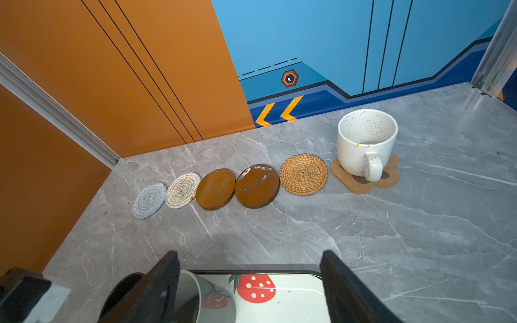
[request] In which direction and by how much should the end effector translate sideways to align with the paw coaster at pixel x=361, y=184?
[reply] 21.6 centimetres to the right
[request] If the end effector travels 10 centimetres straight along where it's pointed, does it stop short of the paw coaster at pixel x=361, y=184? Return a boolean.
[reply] True
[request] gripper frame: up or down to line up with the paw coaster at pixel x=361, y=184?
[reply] Down
